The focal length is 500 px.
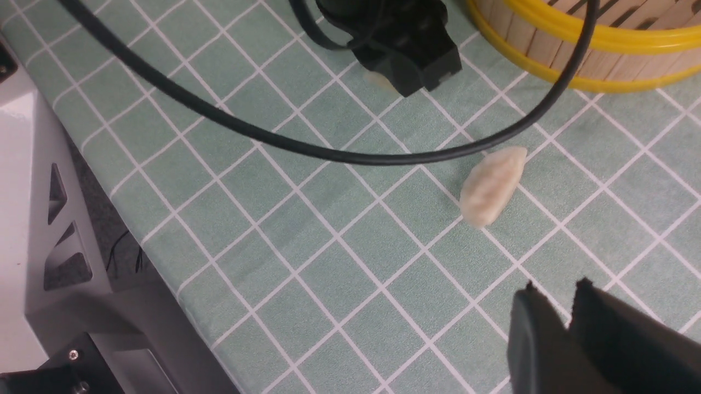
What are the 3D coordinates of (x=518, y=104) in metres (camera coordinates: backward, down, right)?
(-0.361, -0.074, 0.115)

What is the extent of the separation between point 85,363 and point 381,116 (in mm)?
282

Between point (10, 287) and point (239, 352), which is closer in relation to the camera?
point (239, 352)

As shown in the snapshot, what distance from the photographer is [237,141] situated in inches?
15.08

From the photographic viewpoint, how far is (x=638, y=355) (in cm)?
8.4

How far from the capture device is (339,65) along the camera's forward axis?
1.269 ft

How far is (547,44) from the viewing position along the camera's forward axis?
12.88 inches

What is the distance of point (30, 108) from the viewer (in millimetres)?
442

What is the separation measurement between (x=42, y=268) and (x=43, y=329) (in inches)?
2.38

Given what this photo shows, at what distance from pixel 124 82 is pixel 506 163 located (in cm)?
30.9

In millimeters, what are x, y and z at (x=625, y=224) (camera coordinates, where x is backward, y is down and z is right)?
(-333, 12, 177)

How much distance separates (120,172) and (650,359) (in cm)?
39.1

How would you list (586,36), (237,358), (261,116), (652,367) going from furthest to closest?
(261,116), (237,358), (586,36), (652,367)

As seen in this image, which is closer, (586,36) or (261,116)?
(586,36)

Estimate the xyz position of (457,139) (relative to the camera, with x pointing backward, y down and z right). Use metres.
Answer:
(-0.362, -0.049, 0.071)

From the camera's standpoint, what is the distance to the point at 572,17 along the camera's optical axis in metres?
0.30

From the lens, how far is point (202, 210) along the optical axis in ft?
1.23

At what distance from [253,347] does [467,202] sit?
0.582ft

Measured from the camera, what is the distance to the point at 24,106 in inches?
17.42

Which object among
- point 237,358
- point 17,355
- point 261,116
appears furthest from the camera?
point 17,355

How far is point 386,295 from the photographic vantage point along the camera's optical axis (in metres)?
0.34

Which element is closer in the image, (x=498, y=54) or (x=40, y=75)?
(x=498, y=54)

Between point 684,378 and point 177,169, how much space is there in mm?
366
